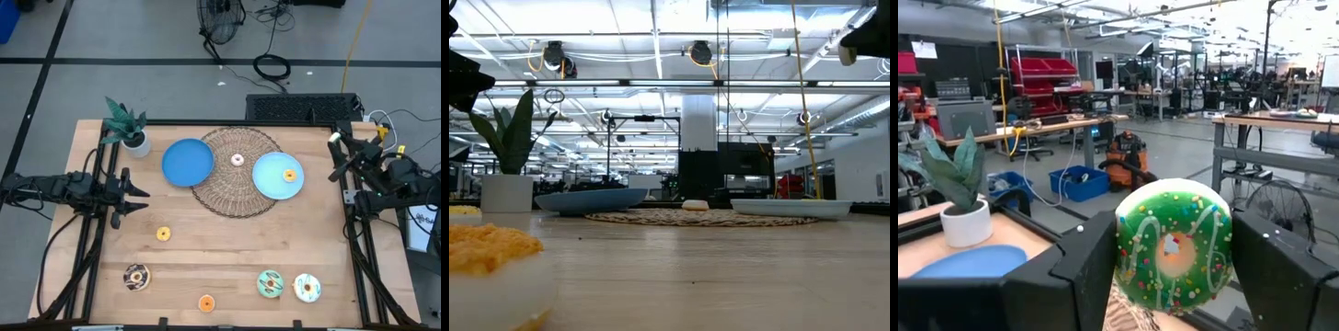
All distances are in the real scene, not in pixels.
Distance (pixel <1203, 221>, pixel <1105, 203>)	9 ft
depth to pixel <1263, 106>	9 ft
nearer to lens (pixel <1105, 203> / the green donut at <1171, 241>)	the green donut at <1171, 241>
